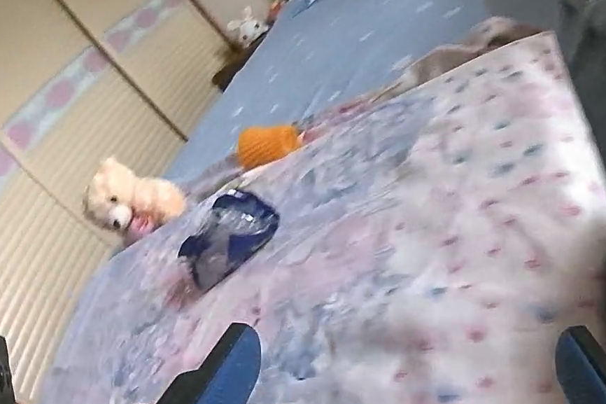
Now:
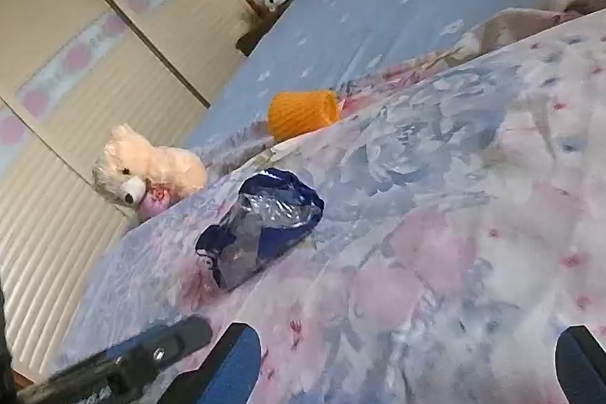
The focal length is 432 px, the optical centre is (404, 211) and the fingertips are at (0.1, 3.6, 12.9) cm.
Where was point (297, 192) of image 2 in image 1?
[258, 207]
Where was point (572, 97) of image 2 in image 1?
[468, 120]
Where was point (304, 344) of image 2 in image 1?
[261, 322]
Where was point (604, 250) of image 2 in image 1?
[472, 231]
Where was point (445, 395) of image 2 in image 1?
[355, 343]
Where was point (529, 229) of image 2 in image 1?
[423, 221]
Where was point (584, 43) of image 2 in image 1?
[487, 74]
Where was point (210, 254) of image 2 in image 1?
[190, 259]
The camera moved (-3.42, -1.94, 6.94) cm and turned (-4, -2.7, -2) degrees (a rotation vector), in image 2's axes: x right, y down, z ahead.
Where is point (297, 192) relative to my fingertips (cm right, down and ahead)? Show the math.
Same point in image 1: (258, 207)
Lens distortion: small
With the camera's turn undone = (258, 207) rotated by (4, 2.7, 2) degrees = (281, 172)
Parallax in y = 172 − 192 = -20 px
Pixels from centre = 172 − 211 = -39 px
Depth = (focal length × move down − pixels from centre × move ahead) / parallax = (432 × (-1.94) − (-39) × 6.94) / (-20) = (-838.08 − (-270.66)) / (-20) = -567.42 / (-20) = 28.4 cm
Right of the camera ≈ -7.2 cm
Down from the camera ≈ -1.3 cm
From the fingertips = (right, down, depth) − fingertips = (-7.2, -1.3, 28.4) − (0.1, 3.6, 12.9) = (-7.3, -4.9, 15.5) cm
If I closed now, would that point be between the fingertips? no
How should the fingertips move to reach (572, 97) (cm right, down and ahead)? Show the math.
Same point in image 1: (468, 120)
Lens distortion: too large to triangulate
Depth ≈ 23.4 cm
Right of the camera ≈ 9.8 cm
Down from the camera ≈ -6.7 cm
From the fingertips = (right, down, depth) − fingertips = (9.8, -6.7, 23.4) − (0.1, 3.6, 12.9) = (9.7, -10.3, 10.5) cm
If I closed now, would that point be between the fingertips? no
